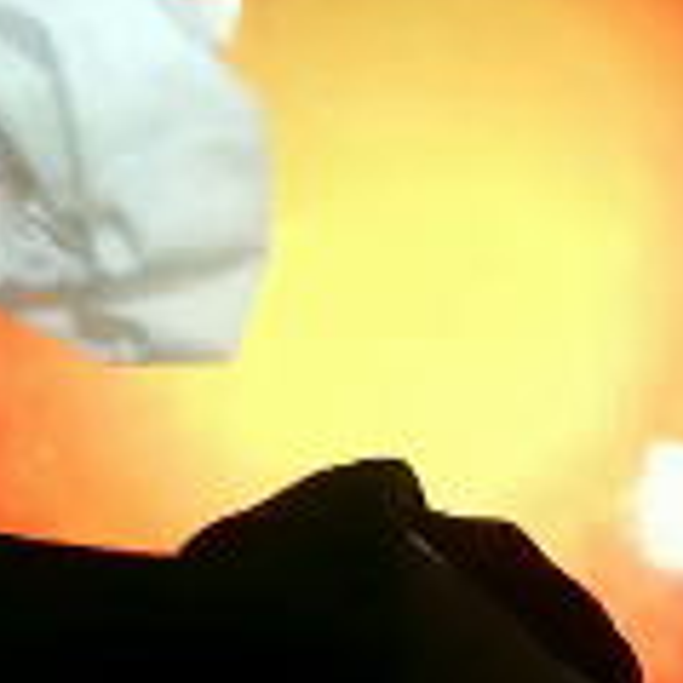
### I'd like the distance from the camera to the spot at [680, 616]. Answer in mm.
602 millimetres

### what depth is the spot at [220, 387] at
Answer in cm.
71.9 centimetres

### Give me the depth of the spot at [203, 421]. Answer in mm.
711 millimetres

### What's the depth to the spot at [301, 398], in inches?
27.8 inches

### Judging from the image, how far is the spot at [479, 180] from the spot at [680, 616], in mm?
273 millimetres

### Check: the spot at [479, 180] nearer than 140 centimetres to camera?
yes

